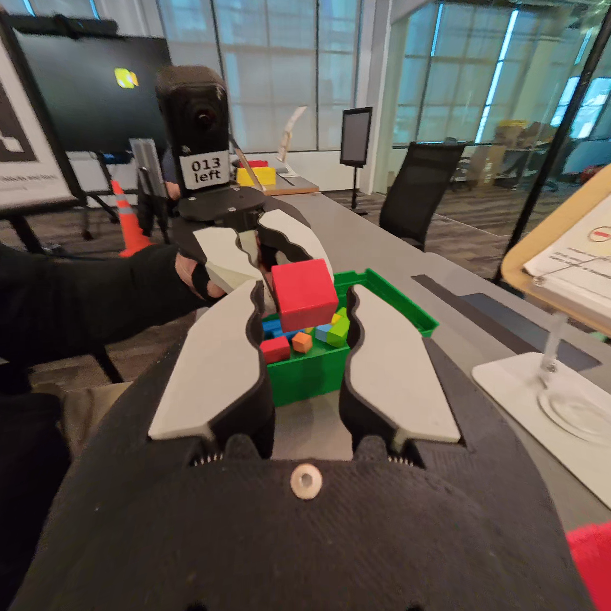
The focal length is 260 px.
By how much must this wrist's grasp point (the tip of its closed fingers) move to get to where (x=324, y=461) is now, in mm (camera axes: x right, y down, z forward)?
(4, 42, -91)

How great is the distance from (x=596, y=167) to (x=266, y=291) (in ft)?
24.322

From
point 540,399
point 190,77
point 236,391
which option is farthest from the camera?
point 540,399

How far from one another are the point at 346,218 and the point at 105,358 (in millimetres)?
1101

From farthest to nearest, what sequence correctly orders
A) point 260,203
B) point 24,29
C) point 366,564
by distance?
point 24,29 → point 260,203 → point 366,564

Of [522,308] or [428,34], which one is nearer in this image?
[522,308]

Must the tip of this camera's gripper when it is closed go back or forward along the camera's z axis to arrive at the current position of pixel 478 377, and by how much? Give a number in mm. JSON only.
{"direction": "forward", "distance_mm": 274}

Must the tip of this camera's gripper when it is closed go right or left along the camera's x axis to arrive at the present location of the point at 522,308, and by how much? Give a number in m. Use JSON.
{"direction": "right", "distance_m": 0.496}

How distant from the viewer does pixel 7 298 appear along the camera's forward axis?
0.294 metres

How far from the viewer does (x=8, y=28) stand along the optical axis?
0.435 meters

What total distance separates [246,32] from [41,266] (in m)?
5.218

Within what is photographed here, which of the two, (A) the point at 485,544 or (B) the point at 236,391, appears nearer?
(A) the point at 485,544

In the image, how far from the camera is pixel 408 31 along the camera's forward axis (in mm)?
4056

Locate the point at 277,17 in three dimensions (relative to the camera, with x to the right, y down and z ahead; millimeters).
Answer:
(-407, -4203, 3743)

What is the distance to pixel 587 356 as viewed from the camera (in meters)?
0.457

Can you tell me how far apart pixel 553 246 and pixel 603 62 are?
699.4cm

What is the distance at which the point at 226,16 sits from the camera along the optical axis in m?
3.593

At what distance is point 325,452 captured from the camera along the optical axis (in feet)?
1.075

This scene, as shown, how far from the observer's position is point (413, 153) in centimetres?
140.5

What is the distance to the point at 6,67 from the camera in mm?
442

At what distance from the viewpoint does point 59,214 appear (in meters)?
3.855

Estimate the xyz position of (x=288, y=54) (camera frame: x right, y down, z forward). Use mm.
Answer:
(-270, -3902, 3991)

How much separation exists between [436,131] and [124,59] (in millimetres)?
5011

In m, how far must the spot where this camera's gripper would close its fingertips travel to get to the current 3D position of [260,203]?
0.109

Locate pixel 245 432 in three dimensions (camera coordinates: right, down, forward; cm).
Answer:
(-1.7, 3.5, 7.1)

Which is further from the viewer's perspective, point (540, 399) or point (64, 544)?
point (540, 399)

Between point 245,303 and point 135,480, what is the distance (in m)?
0.066
